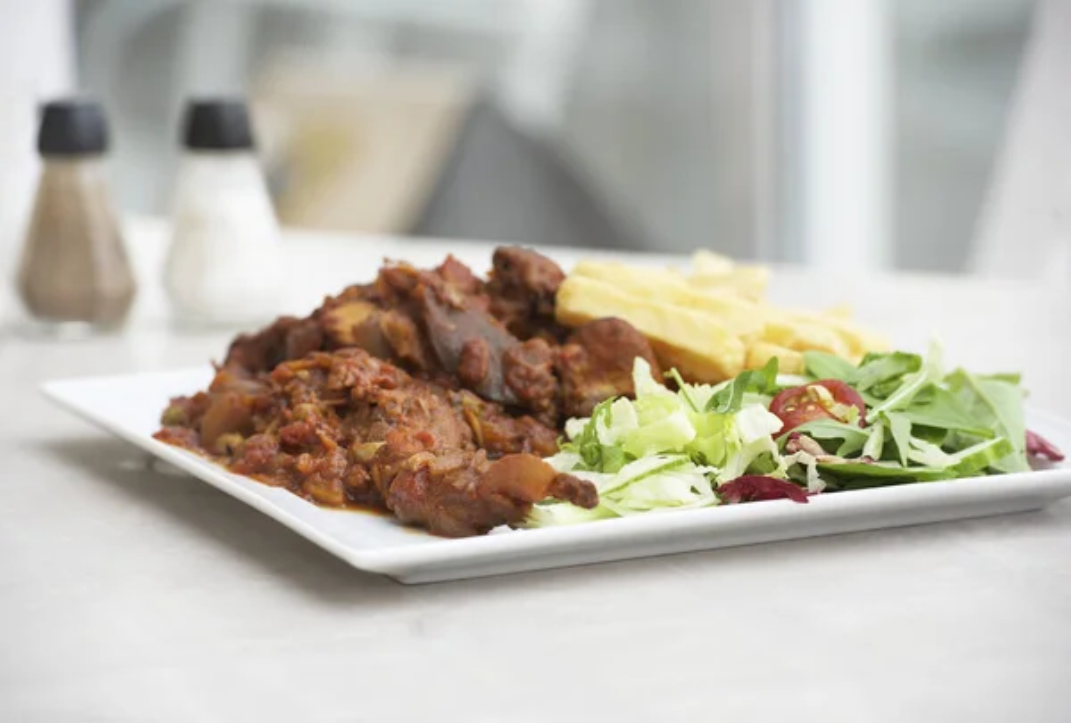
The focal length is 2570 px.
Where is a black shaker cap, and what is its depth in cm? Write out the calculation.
Location: (216, 125)
Edge pixels: (182, 122), (252, 131)
Span in the image = √((252 - 182)² + (131 - 122)²) = 71 px
Physical span ≈ 2.9 cm
Depth = focal length × physical span / span in the image = 2570 × 2.9 / 71 = 105.0 cm
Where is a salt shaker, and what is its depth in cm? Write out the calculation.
Location: (74, 227)
Edge pixels: (70, 100), (79, 327)
Span in the image = √((79 - 70)² + (327 - 100)²) = 227 px
Physical span ≈ 9.4 cm
Depth = focal length × physical span / span in the image = 2570 × 9.4 / 227 = 106.4 cm
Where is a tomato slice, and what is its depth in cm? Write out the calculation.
Location: (818, 404)
Edge pixels: (770, 407), (864, 402)
Span in the image = √((864 - 770)² + (407 - 402)²) = 94 px
Physical span ≈ 2.8 cm
Depth = focal length × physical span / span in the image = 2570 × 2.8 / 94 = 76.6 cm
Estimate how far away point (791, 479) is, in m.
0.719
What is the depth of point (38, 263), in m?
1.063
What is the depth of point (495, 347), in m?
0.782
